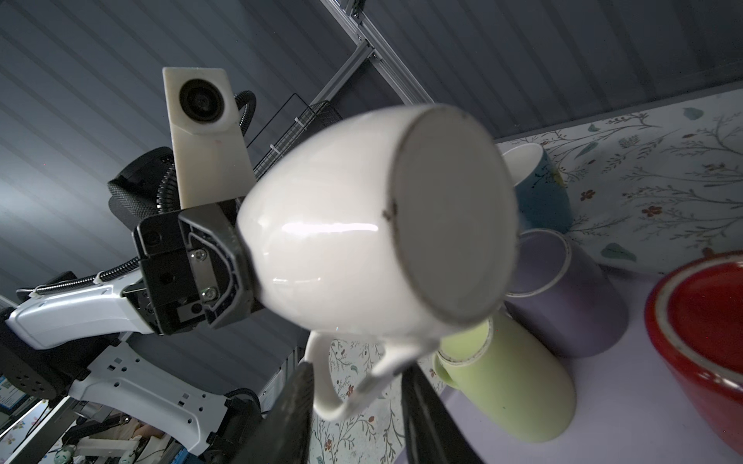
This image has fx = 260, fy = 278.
Would a stick that only spans the distance from the camera to the white mug at column 377, row 223 be long enough to touch the speckled blue ceramic mug at column 535, row 174 from the camera? no
From the camera's view, which way should the gripper move to reach the speckled blue ceramic mug at column 535, row 174: left or right? right
If you faced the camera, which of your ears, left or right, would be farther from the speckled blue ceramic mug at column 535, row 174? right
Flicking between left and right images of a stereo camera here, which would appear to jump less: the speckled blue ceramic mug at column 535, row 174 or the white mug at column 377, row 223? the speckled blue ceramic mug
